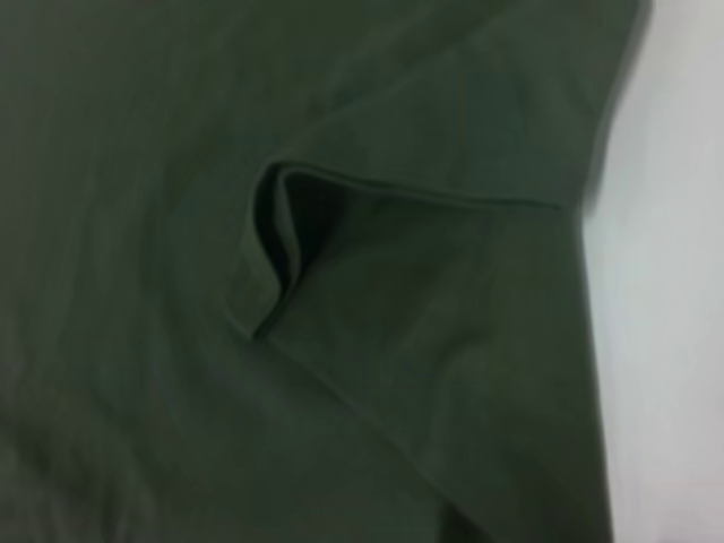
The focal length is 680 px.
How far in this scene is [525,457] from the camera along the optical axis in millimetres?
221

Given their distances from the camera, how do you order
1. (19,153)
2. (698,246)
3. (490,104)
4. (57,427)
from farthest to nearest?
(19,153) → (57,427) → (490,104) → (698,246)

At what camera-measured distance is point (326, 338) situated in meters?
0.262

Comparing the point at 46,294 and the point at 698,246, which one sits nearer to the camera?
the point at 698,246

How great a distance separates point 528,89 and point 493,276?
0.072 metres

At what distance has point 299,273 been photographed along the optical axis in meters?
0.274

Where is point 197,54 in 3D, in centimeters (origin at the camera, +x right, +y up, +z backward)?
(-8.5, 10.9, -34.2)

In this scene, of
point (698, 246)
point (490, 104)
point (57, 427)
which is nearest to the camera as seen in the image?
point (698, 246)

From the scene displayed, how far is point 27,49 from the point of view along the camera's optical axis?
0.404 meters

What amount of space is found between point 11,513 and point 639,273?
27.5 cm

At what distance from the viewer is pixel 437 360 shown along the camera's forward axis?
0.242 meters

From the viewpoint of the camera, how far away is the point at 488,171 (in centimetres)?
24.8

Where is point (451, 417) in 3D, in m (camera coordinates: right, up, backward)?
(0.028, -0.049, -0.234)

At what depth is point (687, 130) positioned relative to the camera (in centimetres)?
23.6

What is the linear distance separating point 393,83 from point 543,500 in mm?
171

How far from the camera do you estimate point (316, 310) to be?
0.881 feet

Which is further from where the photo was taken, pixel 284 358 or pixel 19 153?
pixel 19 153

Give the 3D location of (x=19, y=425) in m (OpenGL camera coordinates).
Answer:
(-0.156, -0.068, -0.310)

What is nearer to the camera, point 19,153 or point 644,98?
point 644,98

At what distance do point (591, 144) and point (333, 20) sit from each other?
13.6cm

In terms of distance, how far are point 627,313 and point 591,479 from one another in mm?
53

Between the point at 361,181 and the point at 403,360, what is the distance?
2.73 inches

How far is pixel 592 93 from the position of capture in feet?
0.800
